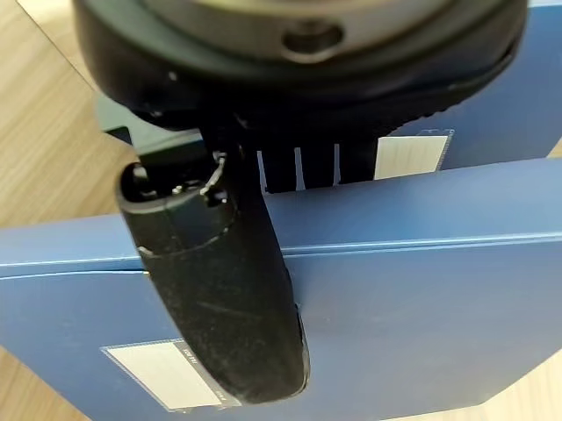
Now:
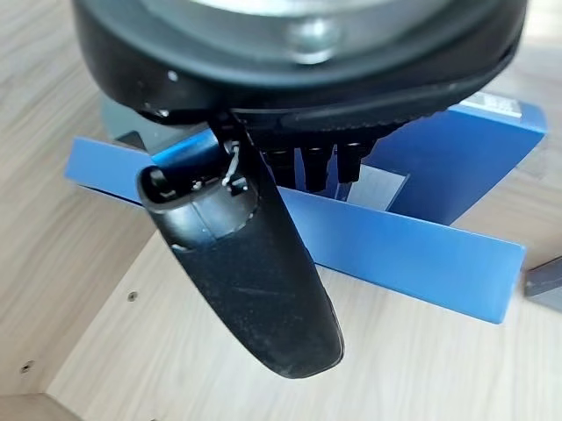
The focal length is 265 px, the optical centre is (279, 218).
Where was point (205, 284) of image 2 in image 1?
on the gripper
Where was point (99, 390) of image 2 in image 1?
out of view
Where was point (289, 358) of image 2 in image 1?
on the gripper
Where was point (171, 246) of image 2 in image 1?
on the gripper
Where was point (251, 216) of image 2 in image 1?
moved
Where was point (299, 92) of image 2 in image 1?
on the gripper
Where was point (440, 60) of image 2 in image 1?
on the gripper
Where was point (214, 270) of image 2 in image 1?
on the gripper
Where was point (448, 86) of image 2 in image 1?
on the gripper
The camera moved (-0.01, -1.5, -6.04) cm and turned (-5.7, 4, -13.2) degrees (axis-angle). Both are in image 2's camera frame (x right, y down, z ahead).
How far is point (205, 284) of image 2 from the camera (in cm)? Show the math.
Match in image 1: it moves with the camera, so can't triangulate
Depth: about 6.7 cm
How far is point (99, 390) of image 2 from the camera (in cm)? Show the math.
Match in image 1: out of view, so can't triangulate
Depth: about 29.2 cm
